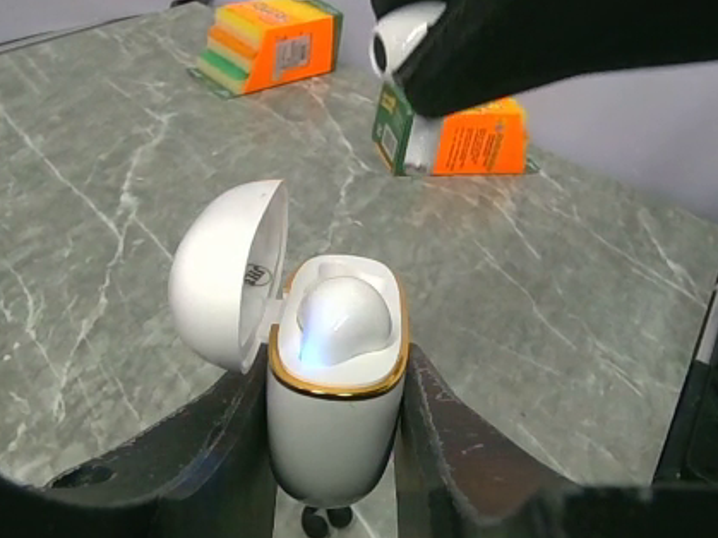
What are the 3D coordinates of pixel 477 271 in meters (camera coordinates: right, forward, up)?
(0.095, 0.539, -0.002)

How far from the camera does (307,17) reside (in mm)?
719

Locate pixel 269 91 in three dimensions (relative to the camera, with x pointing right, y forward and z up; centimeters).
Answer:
(-9.5, 72.2, 19.0)

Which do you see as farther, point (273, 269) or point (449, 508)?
point (273, 269)

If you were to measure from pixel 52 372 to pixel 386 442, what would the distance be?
0.35 m

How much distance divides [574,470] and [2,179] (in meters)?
0.48

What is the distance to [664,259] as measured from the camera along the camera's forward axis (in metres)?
0.60

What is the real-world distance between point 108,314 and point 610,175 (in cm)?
55.7

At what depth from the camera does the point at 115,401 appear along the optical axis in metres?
0.39

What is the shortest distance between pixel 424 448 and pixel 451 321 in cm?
40.5

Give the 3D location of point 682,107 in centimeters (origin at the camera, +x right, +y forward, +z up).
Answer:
(32.8, 67.2, 16.4)

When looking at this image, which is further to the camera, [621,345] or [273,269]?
[621,345]

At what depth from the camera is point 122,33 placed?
776 mm

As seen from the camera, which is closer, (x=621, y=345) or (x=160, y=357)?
(x=160, y=357)

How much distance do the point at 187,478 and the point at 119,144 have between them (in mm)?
570

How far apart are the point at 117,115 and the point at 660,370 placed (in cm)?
52.1

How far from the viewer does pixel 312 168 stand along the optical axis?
61.9cm

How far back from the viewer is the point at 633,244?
0.61m

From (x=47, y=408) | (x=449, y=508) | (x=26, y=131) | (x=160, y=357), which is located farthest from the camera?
(x=26, y=131)

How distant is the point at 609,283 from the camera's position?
556 millimetres

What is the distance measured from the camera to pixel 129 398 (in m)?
0.40

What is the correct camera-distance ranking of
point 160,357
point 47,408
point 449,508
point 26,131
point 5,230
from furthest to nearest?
point 26,131 → point 5,230 → point 160,357 → point 47,408 → point 449,508

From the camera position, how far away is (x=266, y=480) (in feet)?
0.40
